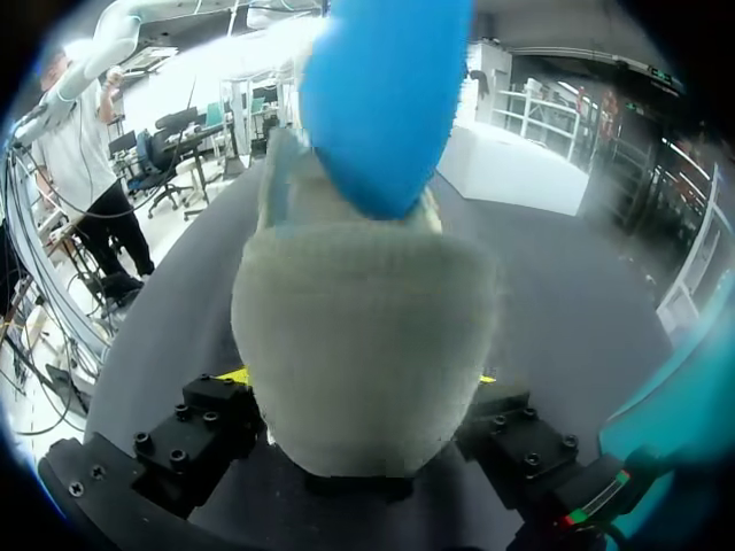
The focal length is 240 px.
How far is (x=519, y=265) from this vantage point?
21.3 cm

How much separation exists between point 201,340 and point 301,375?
0.469ft

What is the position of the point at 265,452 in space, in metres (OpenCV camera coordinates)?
(-0.050, 0.092, 0.097)

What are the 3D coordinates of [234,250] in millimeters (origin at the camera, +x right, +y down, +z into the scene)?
(-127, -28, 223)

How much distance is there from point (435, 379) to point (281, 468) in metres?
0.103

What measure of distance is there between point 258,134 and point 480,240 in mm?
4087

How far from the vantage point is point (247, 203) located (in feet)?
1.000

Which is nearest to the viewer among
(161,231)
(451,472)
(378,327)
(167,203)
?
(378,327)

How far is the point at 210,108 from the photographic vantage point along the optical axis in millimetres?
1374

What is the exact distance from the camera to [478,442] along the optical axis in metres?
0.060

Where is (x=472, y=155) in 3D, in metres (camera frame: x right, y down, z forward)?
(0.158, -0.174, 0.284)

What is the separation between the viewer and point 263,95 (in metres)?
2.814

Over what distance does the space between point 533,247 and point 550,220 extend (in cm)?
13.5

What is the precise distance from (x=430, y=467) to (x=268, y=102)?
454.6 cm

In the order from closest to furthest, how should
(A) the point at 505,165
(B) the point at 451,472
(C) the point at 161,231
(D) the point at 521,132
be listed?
(B) the point at 451,472 → (A) the point at 505,165 → (C) the point at 161,231 → (D) the point at 521,132

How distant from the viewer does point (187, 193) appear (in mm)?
2289

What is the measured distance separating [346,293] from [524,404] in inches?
2.94

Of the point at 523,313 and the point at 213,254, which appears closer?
the point at 523,313

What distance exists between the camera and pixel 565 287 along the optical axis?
0.623ft

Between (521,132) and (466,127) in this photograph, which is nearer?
(466,127)

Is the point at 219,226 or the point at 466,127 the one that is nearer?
the point at 219,226

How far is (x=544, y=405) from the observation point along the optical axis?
0.109m

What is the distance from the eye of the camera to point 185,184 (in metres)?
2.367
